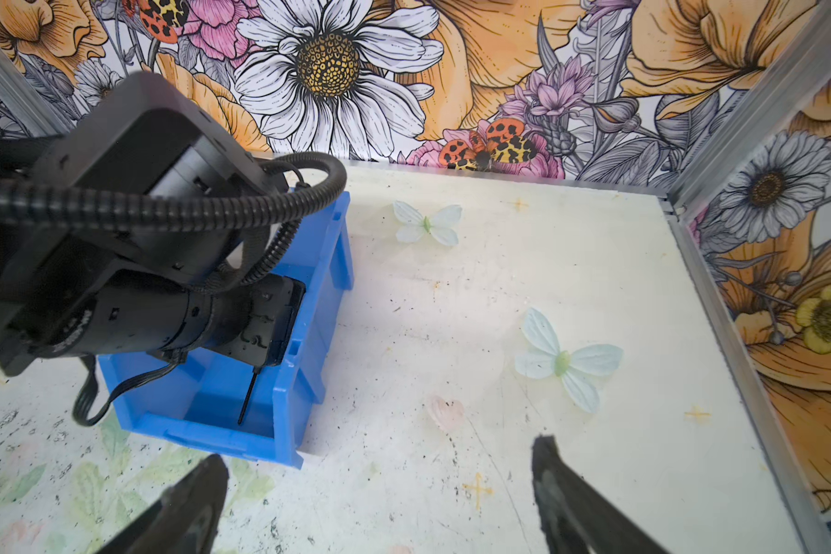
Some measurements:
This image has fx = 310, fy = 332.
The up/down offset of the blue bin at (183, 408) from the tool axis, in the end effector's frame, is 15 centimeters down.
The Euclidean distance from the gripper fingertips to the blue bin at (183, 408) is 29 centimeters.
